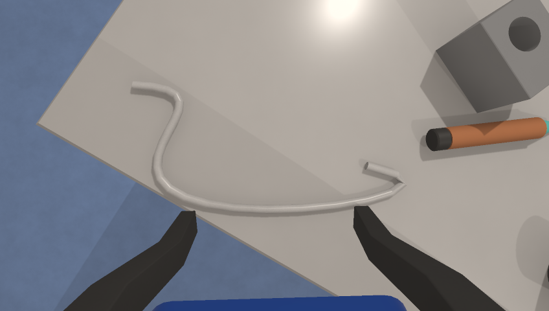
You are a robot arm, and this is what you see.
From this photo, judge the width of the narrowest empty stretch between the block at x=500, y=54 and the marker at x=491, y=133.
Around 0.9 cm
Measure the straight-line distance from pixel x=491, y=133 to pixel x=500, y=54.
Around 6.2 cm
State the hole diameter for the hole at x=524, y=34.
Around 2.5 cm
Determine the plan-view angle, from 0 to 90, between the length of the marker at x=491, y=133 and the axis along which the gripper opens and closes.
Around 5 degrees
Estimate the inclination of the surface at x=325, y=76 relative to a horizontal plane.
Around 0 degrees
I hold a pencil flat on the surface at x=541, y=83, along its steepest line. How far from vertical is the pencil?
Around 90 degrees
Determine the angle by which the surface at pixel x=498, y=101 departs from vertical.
Around 0 degrees
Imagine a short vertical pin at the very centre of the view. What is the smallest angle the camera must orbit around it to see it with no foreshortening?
Around 82 degrees
